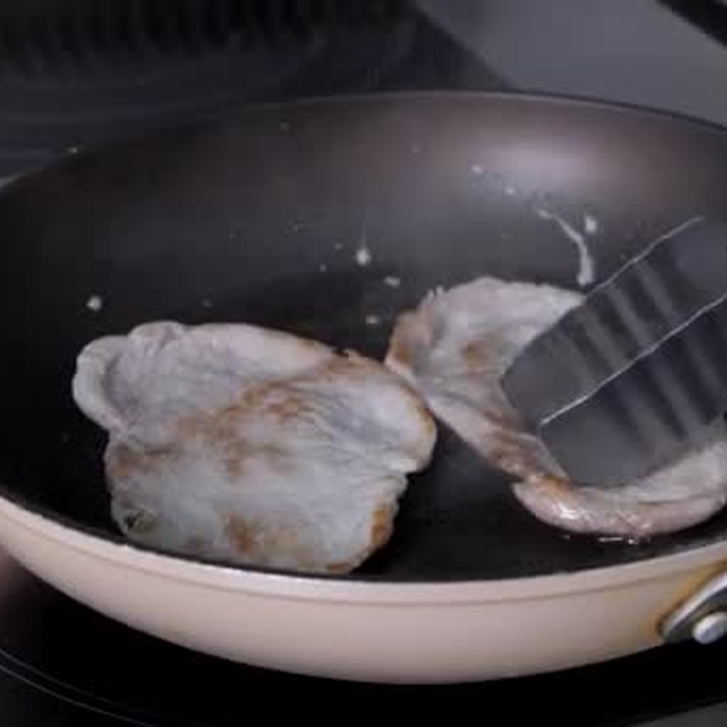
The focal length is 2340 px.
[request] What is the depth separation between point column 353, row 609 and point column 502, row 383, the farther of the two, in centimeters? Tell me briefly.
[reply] Around 14.9 cm deeper.
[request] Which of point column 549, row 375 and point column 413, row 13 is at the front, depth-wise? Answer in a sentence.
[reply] Point column 549, row 375 is in front.
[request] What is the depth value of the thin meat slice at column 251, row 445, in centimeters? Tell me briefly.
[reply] Roughly 63.3 cm from the viewpoint.
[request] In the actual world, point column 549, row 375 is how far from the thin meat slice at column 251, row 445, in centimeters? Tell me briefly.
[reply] approx 8.3 cm
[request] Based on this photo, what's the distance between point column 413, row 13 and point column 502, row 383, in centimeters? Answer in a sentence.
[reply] I'd say 29.5 cm.
